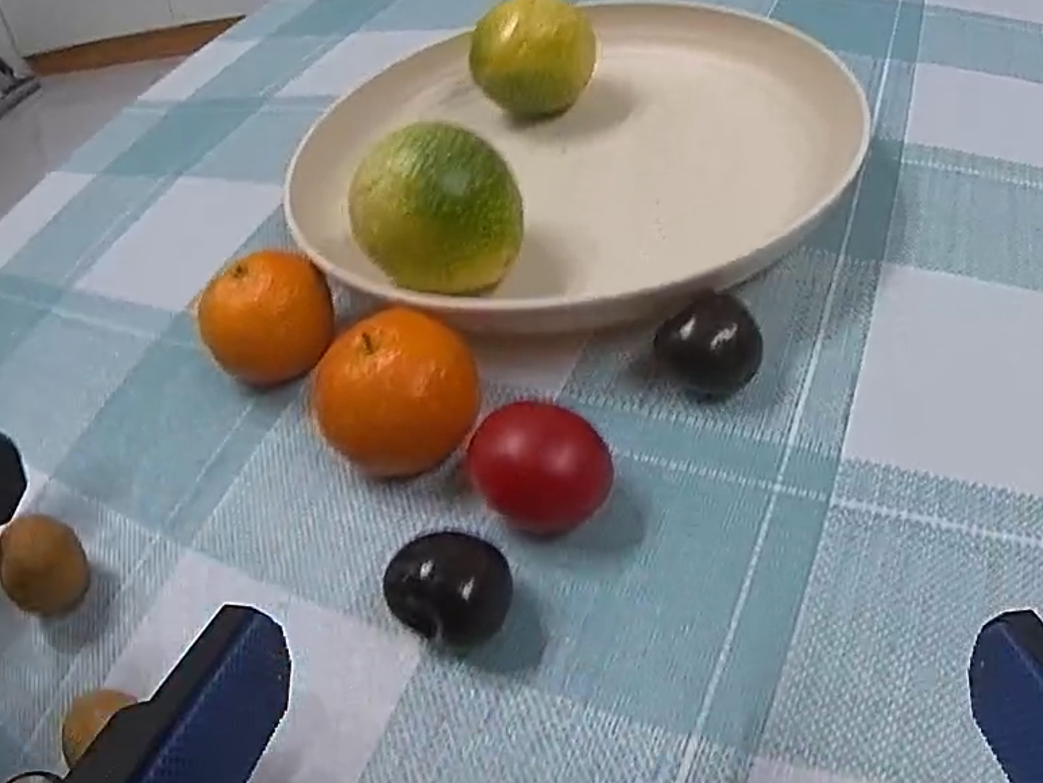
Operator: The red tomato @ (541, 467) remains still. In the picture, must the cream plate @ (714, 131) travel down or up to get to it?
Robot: Down
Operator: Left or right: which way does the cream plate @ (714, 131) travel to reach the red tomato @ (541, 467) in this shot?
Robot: Left
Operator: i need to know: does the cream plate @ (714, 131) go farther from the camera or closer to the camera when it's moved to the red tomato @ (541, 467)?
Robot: Closer
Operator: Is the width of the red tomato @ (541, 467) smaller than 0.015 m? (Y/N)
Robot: N
